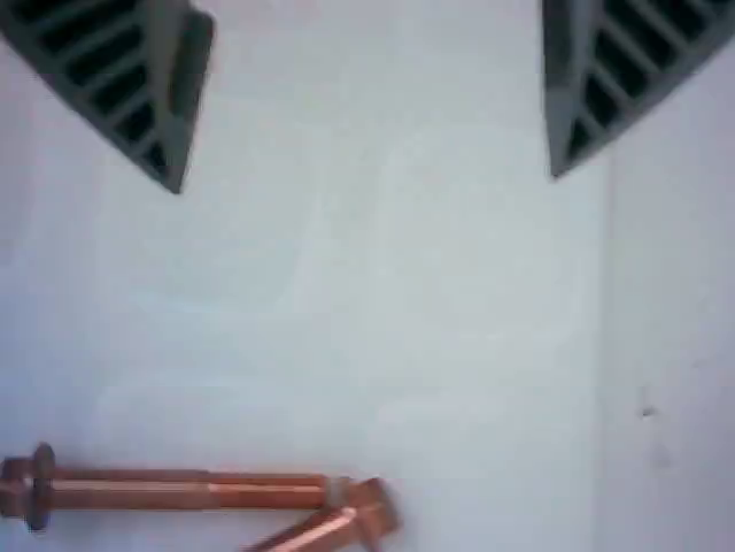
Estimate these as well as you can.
Question: Can you tell how far the spot at pixel (649, 244) is from the camera, in cm? Roughly is fine.
Answer: 21

Question: Can you tell how far the spot at pixel (729, 192) is from the camera, in cm? Roughly is fine.
Answer: 21

Question: Can you tell how far the spot at pixel (712, 163) is from the camera, in cm? Roughly is fine.
Answer: 21

